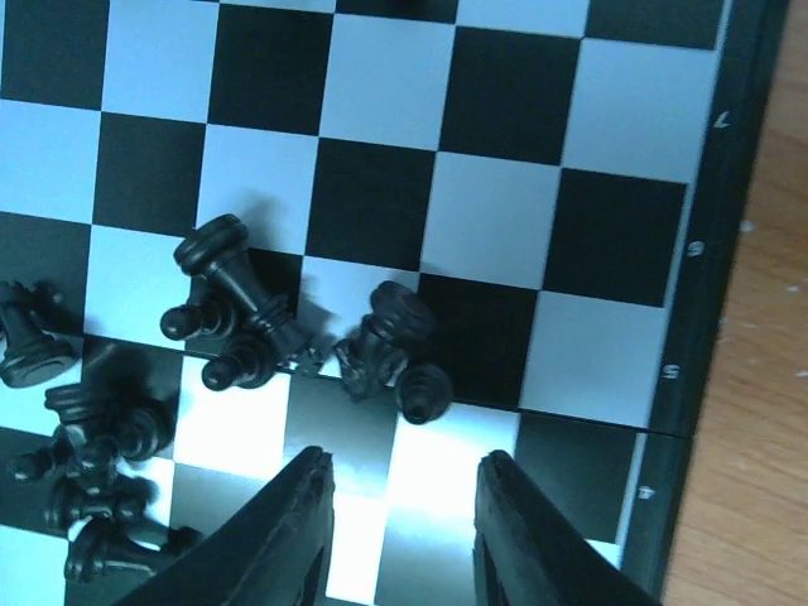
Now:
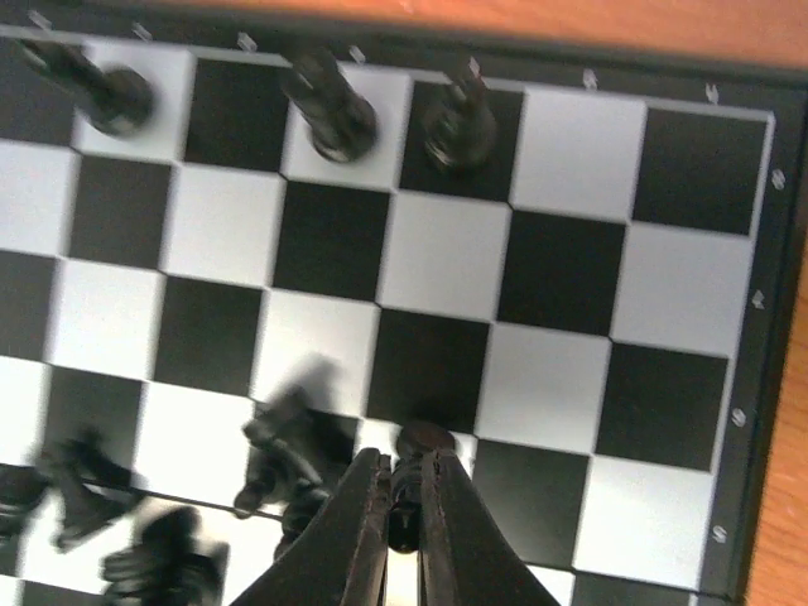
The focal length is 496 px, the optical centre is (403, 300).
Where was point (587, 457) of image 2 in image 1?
[535, 293]
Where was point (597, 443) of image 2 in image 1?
[546, 279]
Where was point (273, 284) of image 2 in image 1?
[211, 119]
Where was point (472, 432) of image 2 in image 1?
[417, 269]
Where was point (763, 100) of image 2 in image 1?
out of view
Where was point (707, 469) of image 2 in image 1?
[660, 303]
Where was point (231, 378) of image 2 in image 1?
[173, 219]
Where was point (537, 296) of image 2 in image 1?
[483, 122]
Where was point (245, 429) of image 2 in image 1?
[176, 254]
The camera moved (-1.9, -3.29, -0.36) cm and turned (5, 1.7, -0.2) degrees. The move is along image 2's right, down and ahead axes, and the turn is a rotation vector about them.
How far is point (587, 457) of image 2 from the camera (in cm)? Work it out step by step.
In image 1: (535, 293)
Lens distortion: small
Without the rotation = (535, 293) rotated by (-5, -1.7, 0.2) degrees = (520, 337)
Parallax in y = 337 - 457 = -120 px
Pixels from centre = 337 - 300 = 37 px
Depth = (focal length · move down - pixels from centre · move ahead) / parallax = (496 · (-3.29) - 37 · (-0.36)) / (-120) = (-1631.84 - (-13.32)) / (-120) = -1618.52 / (-120) = 13.5 cm
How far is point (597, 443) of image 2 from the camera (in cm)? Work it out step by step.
In image 1: (546, 279)
Lens distortion: small
Without the rotation = (546, 279) rotated by (-5, -1.7, 0.2) degrees = (530, 323)
Parallax in y = 323 - 443 = -120 px
Pixels from centre = 323 - 300 = 23 px
Depth = (focal length · move down - pixels from centre · move ahead) / parallax = (496 · (-3.29) - 23 · (-0.36)) / (-120) = (-1631.84 - (-8.28)) / (-120) = -1623.56 / (-120) = 13.5 cm
